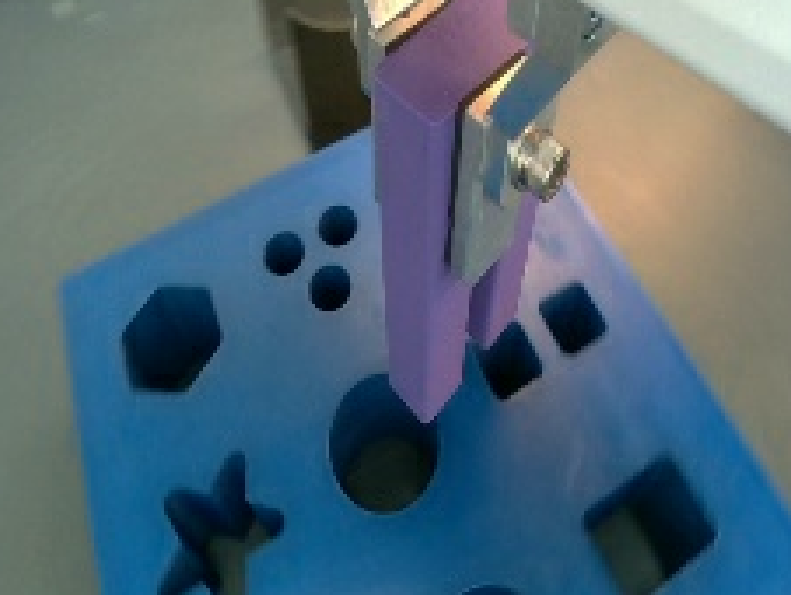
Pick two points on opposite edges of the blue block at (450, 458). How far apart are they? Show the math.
Real size ~ 24.1 cm
Edge pixels: (94, 508), (725, 420)
Size in the image = sqrt((725 - 94)**2 + (508 - 420)**2) = 637 px
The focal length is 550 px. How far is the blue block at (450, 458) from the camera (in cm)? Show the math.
Distance = focal length * real size / size in the image = 550 * 24.1 / 637 = 20.8 cm
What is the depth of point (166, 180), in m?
0.333
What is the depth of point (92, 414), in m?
0.216
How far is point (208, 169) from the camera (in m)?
0.335
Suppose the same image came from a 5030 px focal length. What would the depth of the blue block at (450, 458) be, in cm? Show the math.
Distance = focal length * real size / size in the image = 5030 * 24.1 / 637 = 190.3 cm
